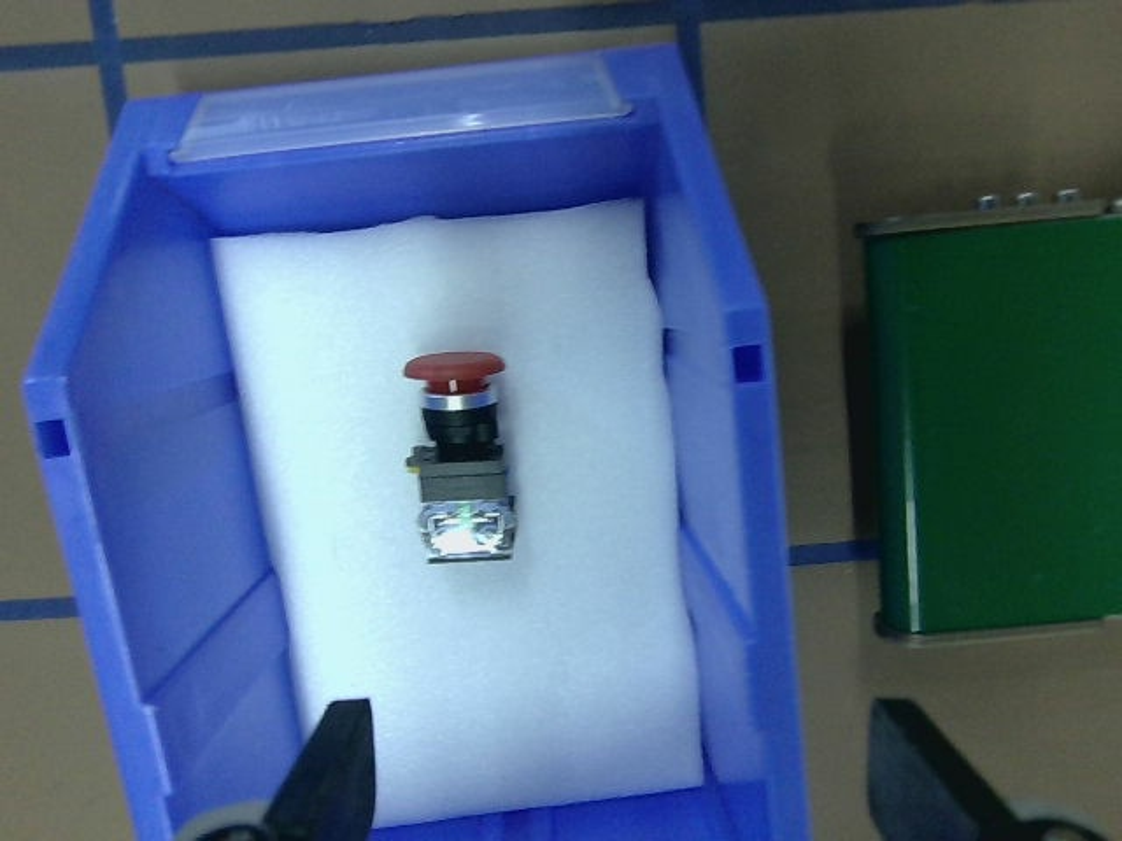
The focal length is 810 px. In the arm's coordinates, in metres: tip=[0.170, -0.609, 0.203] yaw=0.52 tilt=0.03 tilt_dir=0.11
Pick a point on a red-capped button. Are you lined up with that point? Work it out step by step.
Red-capped button: at (461, 372)
Spot straight below the gripper: (587, 509)
Gap right in the image: about -0.046 m
Gap up in the image: about 0.060 m
Image right, in the arm's axes = (cos(yaw), sin(yaw)) = (cos(0.52), sin(0.52)) = (0.868, 0.497)
Image up, in the arm's axes = (-sin(yaw), cos(yaw)) = (-0.497, 0.868)
Move = gap right * image right + gap up * image up = -0.046 * (0.868, 0.497) + 0.060 * (-0.497, 0.868) = (-0.070, 0.029) m
Target = tip + move = (0.170, -0.609) + (-0.070, 0.029) = (0.100, -0.580) m
Length of the move = sqrt((-0.070)^2 + 0.029^2) = 0.076 m
Lined up (within 0.02 m)? 0.076 >= 0.02, so no
